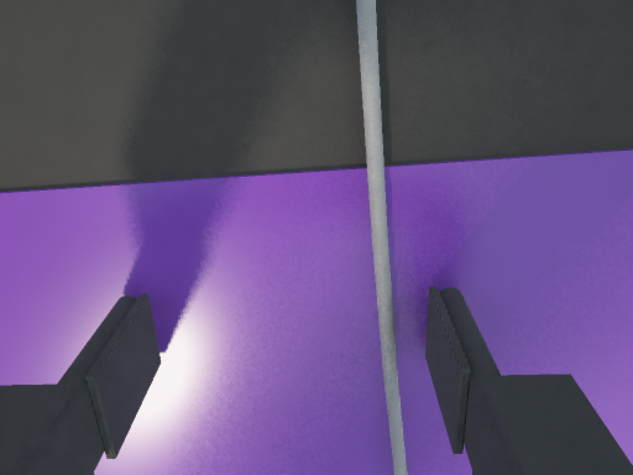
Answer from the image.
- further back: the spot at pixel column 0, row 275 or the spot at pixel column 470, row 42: spot at pixel column 0, row 275
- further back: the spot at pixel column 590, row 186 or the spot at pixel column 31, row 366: spot at pixel column 31, row 366
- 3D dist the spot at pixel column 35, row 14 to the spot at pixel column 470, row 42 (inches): 3.7
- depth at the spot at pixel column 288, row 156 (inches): 4.8
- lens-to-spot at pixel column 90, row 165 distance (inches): 4.9
